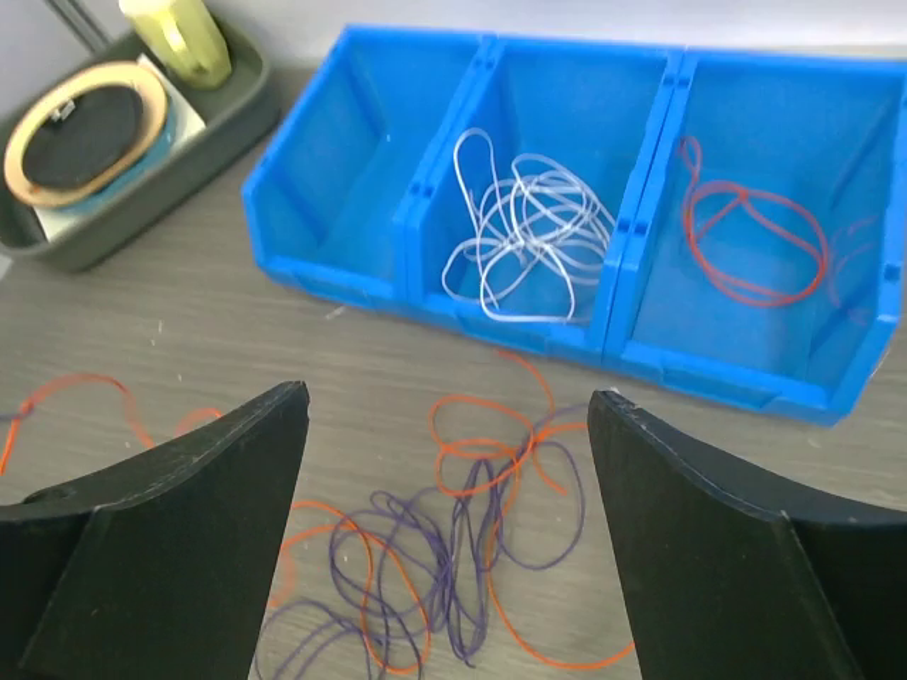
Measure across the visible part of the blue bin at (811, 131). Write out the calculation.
True span: about 24.9 cm
Edge pixels: (737, 405), (806, 58)
Apparent span = sqrt((806 - 737)^2 + (405 - 58)^2) = 354 px
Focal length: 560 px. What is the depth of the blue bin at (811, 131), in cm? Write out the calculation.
Distance from the camera = focal length * true span / apparent span = 560 * 24.9 / 354 = 39.4 cm
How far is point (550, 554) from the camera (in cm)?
38.4
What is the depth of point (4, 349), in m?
0.574
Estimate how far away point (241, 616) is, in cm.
10.8
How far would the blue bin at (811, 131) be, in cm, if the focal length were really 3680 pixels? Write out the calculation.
Distance from the camera = focal length * true span / apparent span = 3680 * 24.9 / 354 = 258.8 cm
